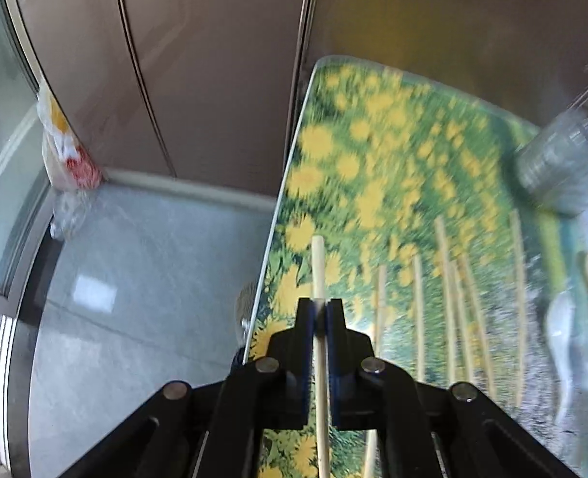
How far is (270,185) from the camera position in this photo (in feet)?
2.025

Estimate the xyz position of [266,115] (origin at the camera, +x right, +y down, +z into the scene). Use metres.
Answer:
(-0.045, -0.190, 0.432)

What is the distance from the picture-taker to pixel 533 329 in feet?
0.651

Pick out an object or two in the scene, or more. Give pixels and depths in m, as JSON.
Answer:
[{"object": "counter", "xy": [422, 154], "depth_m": 0.264}, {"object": "white spoon", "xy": [563, 324], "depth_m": 0.187}]

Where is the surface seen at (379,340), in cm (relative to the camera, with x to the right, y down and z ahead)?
(5.8, 7.1, 19.3)

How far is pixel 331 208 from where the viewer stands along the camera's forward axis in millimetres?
233

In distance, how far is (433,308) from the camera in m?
0.204

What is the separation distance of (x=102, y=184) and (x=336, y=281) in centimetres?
82.7

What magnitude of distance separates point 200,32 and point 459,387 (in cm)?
42.6

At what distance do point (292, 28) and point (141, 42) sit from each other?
22.8 cm

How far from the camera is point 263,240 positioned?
0.718 meters

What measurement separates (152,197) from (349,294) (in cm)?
70.2

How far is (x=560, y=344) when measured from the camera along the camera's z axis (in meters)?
0.191

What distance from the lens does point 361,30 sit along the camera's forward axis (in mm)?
276

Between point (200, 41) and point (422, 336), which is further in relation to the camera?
point (200, 41)

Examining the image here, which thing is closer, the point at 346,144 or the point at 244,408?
the point at 244,408

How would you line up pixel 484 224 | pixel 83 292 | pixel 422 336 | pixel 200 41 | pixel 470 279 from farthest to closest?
1. pixel 83 292
2. pixel 200 41
3. pixel 484 224
4. pixel 470 279
5. pixel 422 336

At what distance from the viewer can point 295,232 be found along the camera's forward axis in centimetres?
22.2
